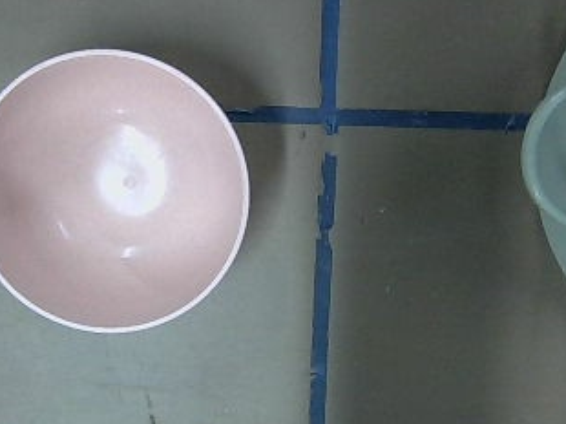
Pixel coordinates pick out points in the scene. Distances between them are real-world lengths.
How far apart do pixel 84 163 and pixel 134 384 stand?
5.65 inches

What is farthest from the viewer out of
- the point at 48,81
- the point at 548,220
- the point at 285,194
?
the point at 285,194

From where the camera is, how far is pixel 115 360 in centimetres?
52.7

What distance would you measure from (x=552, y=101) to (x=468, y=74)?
10.3 centimetres

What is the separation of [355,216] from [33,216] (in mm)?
190

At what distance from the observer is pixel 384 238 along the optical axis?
1.693 feet

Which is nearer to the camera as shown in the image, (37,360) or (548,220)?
(548,220)

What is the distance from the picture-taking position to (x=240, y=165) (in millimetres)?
451

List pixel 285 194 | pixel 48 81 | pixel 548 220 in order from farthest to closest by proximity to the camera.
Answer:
pixel 285 194 > pixel 548 220 > pixel 48 81

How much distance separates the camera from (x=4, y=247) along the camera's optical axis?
0.446 meters

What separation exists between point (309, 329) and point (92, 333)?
13.6 centimetres

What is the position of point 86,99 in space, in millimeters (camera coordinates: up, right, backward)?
(64, -113, -479)

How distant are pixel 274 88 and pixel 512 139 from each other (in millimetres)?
143

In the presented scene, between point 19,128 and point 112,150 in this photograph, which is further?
point 112,150

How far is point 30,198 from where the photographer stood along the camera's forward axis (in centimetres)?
47.5

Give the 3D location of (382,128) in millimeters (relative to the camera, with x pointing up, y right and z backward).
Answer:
(49, 59, -506)

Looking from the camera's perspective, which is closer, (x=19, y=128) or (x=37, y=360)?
(x=19, y=128)

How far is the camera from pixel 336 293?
0.521 m

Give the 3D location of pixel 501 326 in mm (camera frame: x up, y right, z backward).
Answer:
(-70, 133, -524)

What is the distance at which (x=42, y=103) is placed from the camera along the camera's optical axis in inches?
17.99

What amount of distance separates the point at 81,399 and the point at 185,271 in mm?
118

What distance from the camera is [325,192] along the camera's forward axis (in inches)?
20.15

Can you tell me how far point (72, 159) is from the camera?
497mm
